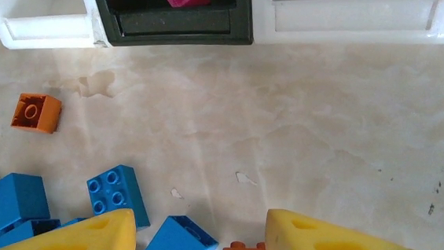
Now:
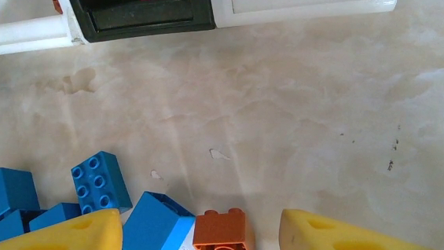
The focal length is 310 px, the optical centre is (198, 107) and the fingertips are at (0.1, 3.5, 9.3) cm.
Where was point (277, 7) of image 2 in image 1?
[325, 29]
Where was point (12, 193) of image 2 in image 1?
[23, 200]
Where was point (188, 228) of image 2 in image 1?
out of view
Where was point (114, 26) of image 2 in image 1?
[142, 31]
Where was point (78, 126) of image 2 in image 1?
[93, 132]
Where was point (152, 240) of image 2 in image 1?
out of view
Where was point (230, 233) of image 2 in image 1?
out of view
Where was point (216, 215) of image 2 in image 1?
[243, 249]
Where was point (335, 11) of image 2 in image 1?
[386, 39]
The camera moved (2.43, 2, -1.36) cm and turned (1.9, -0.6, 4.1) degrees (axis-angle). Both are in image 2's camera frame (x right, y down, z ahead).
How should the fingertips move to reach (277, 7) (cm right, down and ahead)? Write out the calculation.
Match in image 1: (325, 29)
Lens distortion: small
Without the rotation = (325, 29) rotated by (-1.9, 0.6, -4.1) degrees = (322, 31)
Disparity in x = 322 - 277 = 45 px
Pixels from centre = 322 - 198 = 124 px
Depth = (focal length * move right - pixels from centre * move ahead) / disparity = (310 * 2.43 - 124 * (-1.36)) / 45 = (753.3 - (-168.64)) / 45 = 921.94 / 45 = 20.5 cm
Right of the camera = (x - centre x) * depth / focal length = (277 - 198) * 20.5 / 310 = 5.2 cm
Down from the camera = (y - centre y) * depth / focal length = (7 - 107) * 20.5 / 310 = -6.6 cm
Offset = (right, down, depth) - fingertips = (5.2, -6.6, 20.5) - (0.1, 3.5, 9.3) = (5.1, -10.1, 11.2) cm
Between the fingers? no
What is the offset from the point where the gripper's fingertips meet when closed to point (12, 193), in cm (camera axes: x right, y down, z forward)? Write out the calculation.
Match in image 1: (23, 200)
Lens distortion: small
Without the rotation = (23, 200) rotated by (-1.9, 0.6, -4.1) degrees = (33, 223)
Disparity in y = 223 - 193 = 30 px
Pixels from centre = 223 - 107 = 116 px
Depth = (focal length * move down - pixels from centre * move ahead) / disparity = (310 * 2 - 116 * (-1.36)) / 30 = (620 - (-157.76)) / 30 = 777.76 / 30 = 25.9 cm
Right of the camera ~ -15.8 cm
Down from the camera ~ 7.2 cm
Offset = (right, down, depth) - fingertips = (-15.8, 7.2, 25.9) - (0.1, 3.5, 9.3) = (-15.9, 3.7, 16.6) cm
Between the fingers? no
